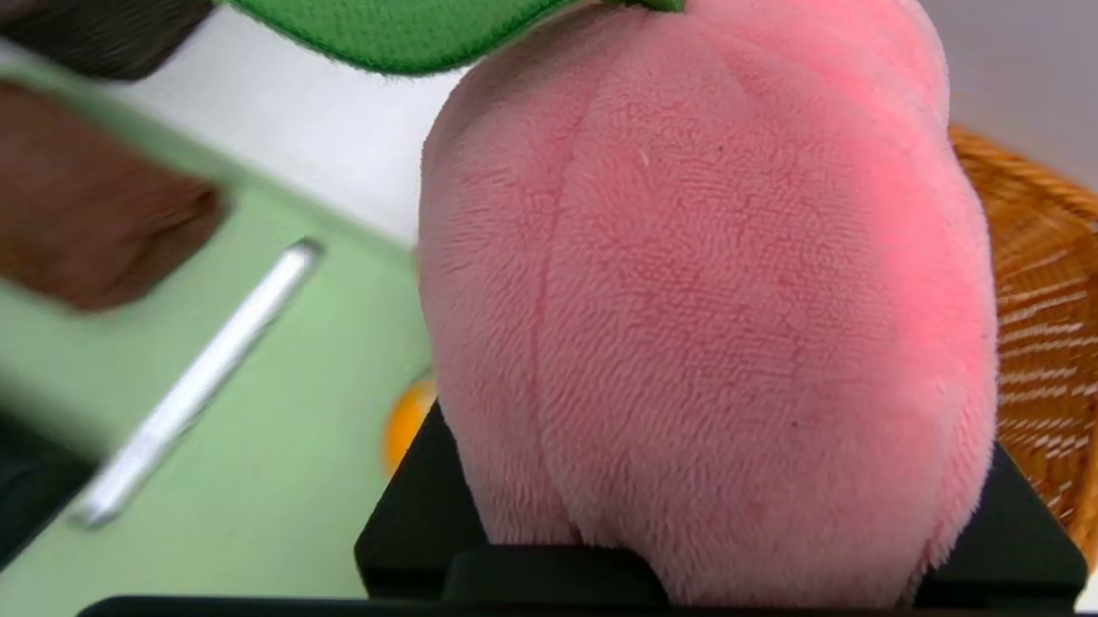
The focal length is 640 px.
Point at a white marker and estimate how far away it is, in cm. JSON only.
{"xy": [122, 475], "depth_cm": 27.8}
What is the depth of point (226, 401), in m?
0.309
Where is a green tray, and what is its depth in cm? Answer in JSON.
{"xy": [240, 524], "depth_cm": 28.8}
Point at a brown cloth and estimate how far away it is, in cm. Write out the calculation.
Position in the image: (100, 219)
Endpoints: (29, 287), (112, 137)
Size in the image = √((112 - 29)² + (287 - 137)²) = 171 px
Physical size ≈ 8.0 cm
Distance = focal length · physical size / size in the image = 640 · 8.0 / 171 = 29.9 cm
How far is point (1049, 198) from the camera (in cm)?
31.1
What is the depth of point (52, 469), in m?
0.267
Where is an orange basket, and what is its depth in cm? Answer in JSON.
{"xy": [1067, 256], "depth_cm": 31.5}
